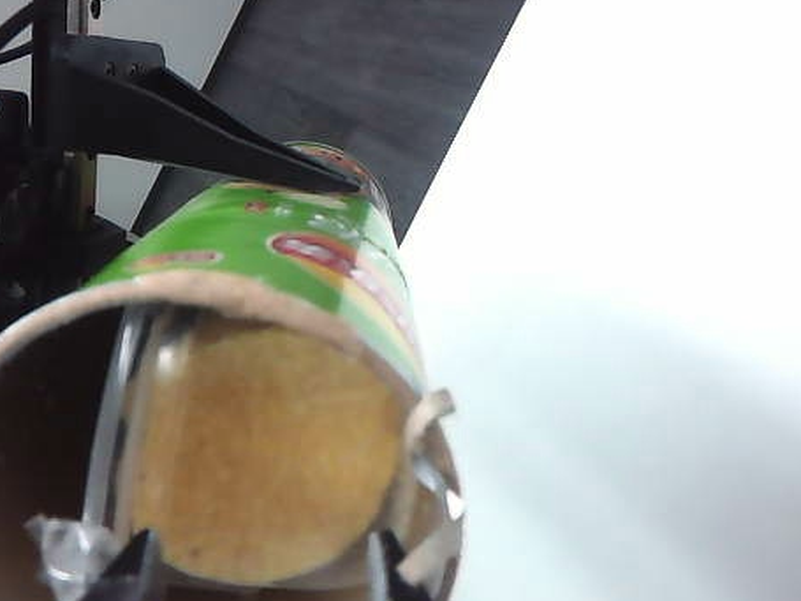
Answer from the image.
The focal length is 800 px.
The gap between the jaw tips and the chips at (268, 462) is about 0.03 m.
